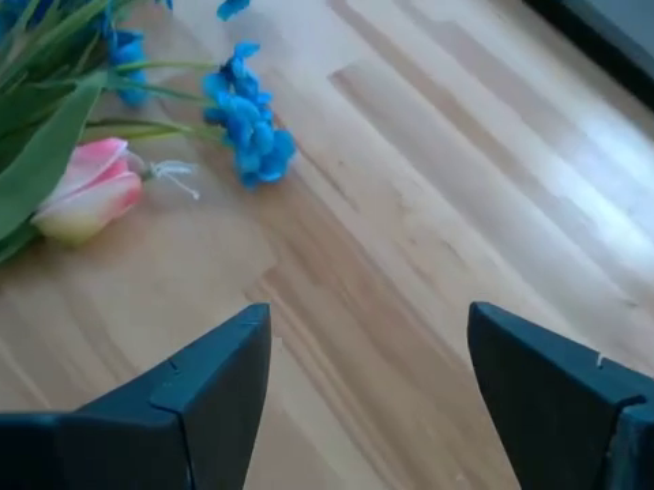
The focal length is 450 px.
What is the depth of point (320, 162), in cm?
23.7
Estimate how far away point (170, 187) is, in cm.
21.3
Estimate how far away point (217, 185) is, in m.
0.22
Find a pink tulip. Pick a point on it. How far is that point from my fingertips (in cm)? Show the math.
Where the fingertips would meet: at (379, 323), depth ≈ 10.9 cm
Pink tulip: at (87, 192), depth ≈ 17.3 cm
Forward = object depth − fingertip depth = 17.3 − 10.9 = 6.4 cm
Right of the fingertips ≈ -10.8 cm
Down from the fingertips ≈ -4.0 cm
Straight-line distance = √(forward² + right² + down²) = √(6.4² + (-10.8)² + (-4.0)²) = 13.2 cm
